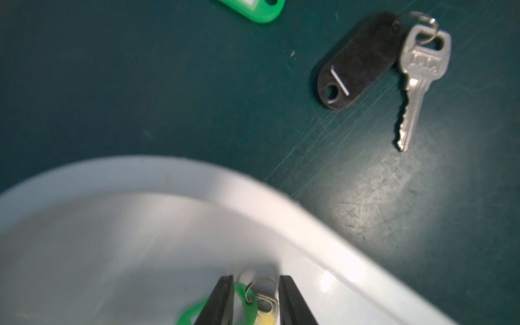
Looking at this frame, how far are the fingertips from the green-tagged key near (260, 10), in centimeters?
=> About 11.8 cm from the green-tagged key near (260, 10).
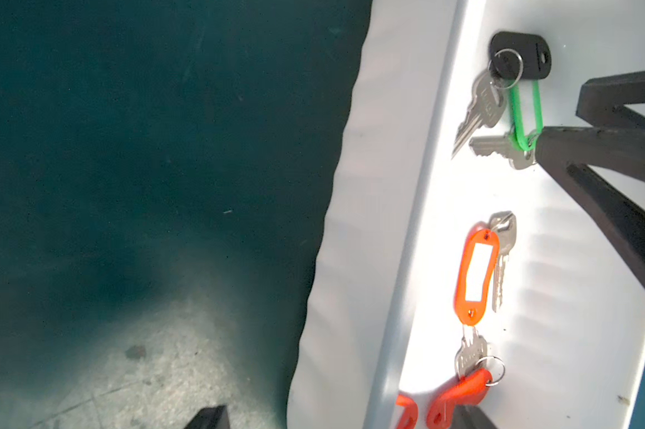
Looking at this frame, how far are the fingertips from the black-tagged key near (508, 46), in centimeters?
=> About 15.7 cm from the black-tagged key near (508, 46).
